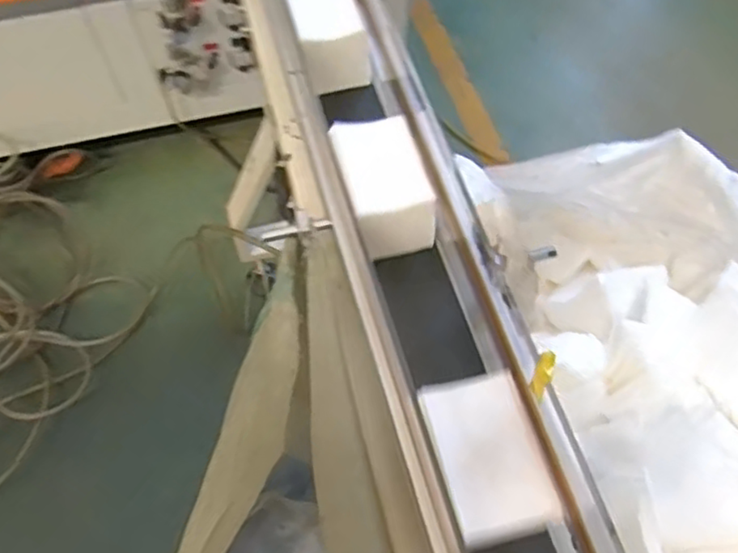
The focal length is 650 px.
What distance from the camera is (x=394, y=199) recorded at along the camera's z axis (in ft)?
2.404

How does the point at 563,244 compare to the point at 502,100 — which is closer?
the point at 563,244

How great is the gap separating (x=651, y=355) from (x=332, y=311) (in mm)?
557

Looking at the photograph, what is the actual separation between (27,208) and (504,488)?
1670mm

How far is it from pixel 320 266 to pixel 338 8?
392mm

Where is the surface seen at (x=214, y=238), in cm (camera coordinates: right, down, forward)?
(-36.7, -9.2, 153.9)

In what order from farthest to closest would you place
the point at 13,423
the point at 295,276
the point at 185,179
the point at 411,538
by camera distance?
the point at 185,179, the point at 13,423, the point at 295,276, the point at 411,538

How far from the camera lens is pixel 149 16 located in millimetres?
1574

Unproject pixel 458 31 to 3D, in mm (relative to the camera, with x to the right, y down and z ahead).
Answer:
(323, -884, 2333)

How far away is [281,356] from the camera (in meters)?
0.654

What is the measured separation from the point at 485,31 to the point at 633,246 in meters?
1.383

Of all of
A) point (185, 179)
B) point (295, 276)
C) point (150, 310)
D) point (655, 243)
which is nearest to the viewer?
point (295, 276)

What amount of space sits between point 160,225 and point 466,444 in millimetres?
1574

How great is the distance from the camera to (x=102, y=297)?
1.657 meters

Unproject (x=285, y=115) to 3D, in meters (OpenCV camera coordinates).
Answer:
(-0.108, -0.209, 0.835)

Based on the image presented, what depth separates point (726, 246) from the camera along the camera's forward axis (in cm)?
114.3

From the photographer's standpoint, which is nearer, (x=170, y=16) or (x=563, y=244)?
(x=563, y=244)

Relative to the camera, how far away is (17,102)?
65.15 inches

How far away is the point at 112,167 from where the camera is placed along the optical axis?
1945 mm

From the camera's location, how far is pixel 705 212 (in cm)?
108.3

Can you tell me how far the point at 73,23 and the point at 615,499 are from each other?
1542mm

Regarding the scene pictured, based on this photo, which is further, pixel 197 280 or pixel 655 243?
pixel 197 280

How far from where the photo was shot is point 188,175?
189.3cm
